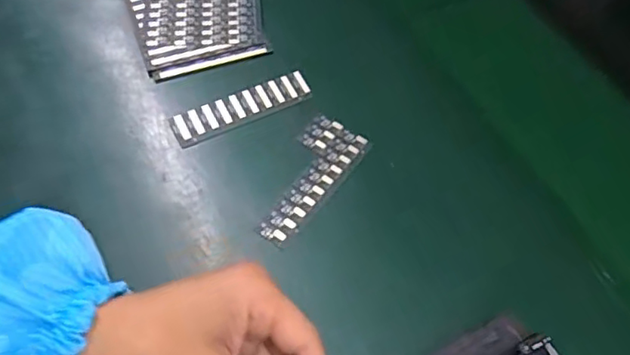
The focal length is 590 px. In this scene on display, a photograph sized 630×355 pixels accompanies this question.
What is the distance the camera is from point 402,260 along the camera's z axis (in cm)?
36.2

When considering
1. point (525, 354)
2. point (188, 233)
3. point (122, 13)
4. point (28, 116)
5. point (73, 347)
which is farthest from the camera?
point (122, 13)

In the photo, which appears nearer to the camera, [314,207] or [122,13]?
[314,207]

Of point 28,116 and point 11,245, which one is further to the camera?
point 28,116

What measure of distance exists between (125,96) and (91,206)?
8.5cm

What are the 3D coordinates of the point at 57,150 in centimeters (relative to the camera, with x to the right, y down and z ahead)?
(-17.0, -1.8, 38.9)

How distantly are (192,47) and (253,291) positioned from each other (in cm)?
23.8

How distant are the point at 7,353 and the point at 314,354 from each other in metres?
0.13

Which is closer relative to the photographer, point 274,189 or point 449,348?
point 449,348

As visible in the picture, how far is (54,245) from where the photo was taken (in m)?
0.27

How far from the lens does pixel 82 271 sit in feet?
0.89

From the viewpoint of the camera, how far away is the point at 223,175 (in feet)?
1.25

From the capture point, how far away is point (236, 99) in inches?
16.19

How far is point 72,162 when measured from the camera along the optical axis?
1.265 feet

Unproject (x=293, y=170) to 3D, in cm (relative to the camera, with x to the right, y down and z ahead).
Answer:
(-1.4, -0.5, 38.6)

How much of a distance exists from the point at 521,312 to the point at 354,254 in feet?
0.33

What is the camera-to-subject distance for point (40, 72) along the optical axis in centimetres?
42.2

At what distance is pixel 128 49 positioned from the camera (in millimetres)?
431

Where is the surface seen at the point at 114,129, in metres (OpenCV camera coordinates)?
(-0.135, -0.032, 0.395)

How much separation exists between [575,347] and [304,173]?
190 millimetres

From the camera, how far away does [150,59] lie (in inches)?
16.87

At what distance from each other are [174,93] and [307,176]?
117 mm

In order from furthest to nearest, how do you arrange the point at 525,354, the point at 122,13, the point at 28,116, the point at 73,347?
the point at 122,13 → the point at 28,116 → the point at 525,354 → the point at 73,347
